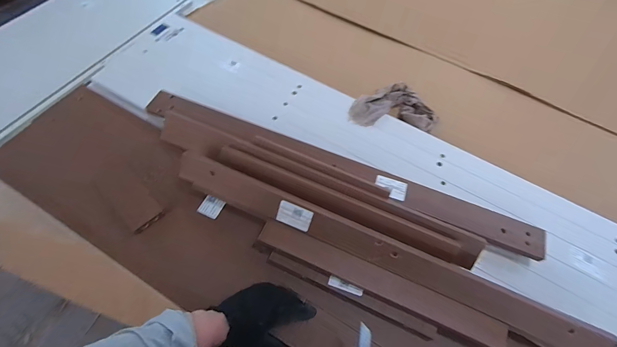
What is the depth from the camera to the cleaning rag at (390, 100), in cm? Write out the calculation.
Edges: (348, 109), (437, 117)
Actual span across the line of sight ≈ 22.2 cm
Span in the image = √((437 - 348)² + (117 - 109)²) = 89 px
Focal length ≈ 320 px
Distance from the camera = focal length · actual span / span in the image = 320 · 22.2 / 89 = 79.8 cm
